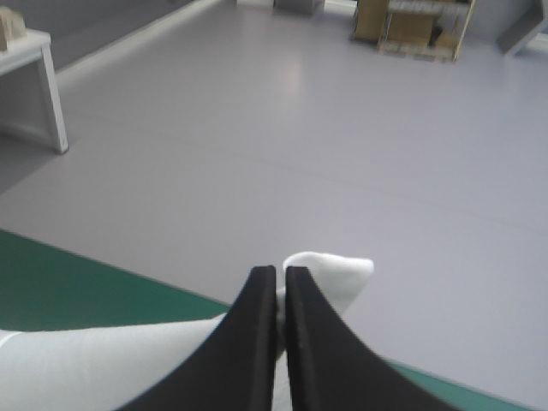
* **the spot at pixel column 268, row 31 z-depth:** 4.54 meters
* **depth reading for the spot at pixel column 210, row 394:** 0.06 meters
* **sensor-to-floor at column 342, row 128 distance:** 2.92 meters
